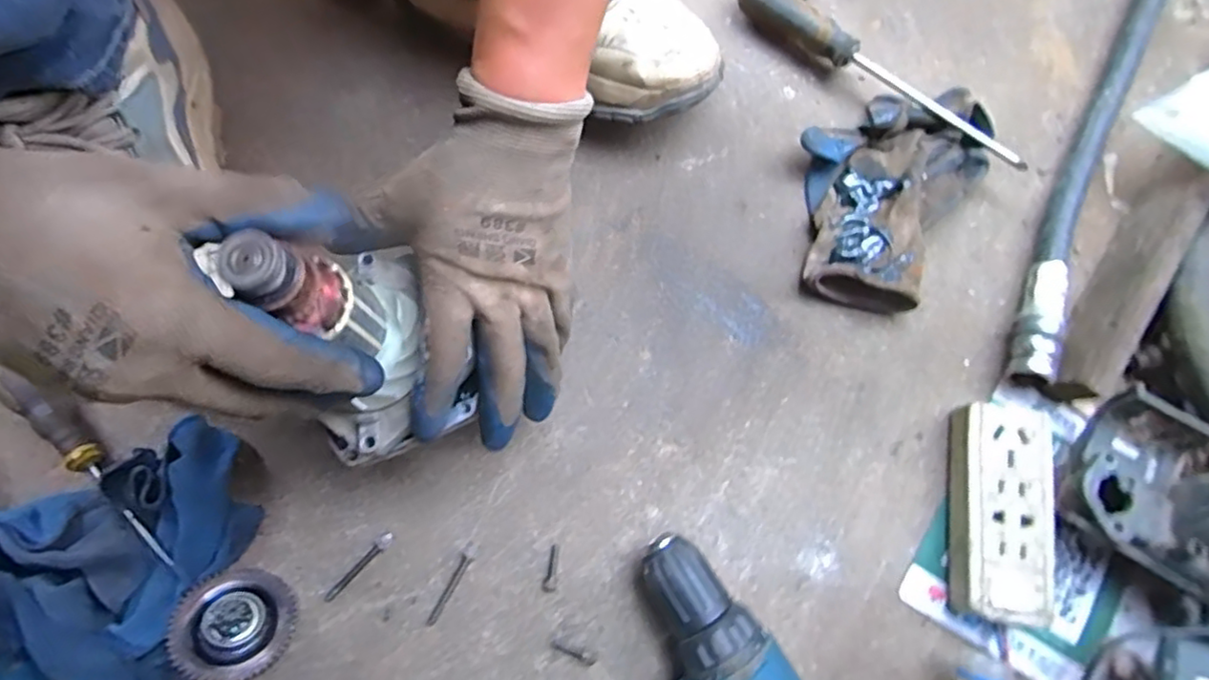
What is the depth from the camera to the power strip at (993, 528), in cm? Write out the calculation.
Opposite edges: (1002, 405), (1002, 624)
Actual size across the view: about 13.9 cm
Size in pixels = 624 - 405 = 219 px
Focal length: about 650 px
Depth = focal length * actual size / size in pixels = 650 * 13.9 / 219 = 41.3 cm
